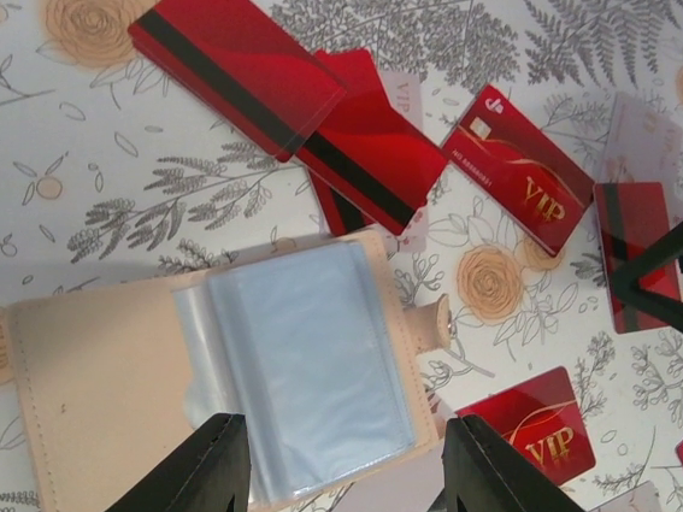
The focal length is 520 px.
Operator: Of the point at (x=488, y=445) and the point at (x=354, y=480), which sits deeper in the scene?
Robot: The point at (x=354, y=480).
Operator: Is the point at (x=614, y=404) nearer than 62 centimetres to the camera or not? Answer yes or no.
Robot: Yes.
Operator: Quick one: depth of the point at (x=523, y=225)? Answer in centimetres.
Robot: 27.8 centimetres.
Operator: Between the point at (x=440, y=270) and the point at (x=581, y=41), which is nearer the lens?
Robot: The point at (x=440, y=270).
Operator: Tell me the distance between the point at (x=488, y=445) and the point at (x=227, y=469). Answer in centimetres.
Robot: 3.9 centimetres.
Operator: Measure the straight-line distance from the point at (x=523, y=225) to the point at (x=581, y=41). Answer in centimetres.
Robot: 12.9 centimetres.
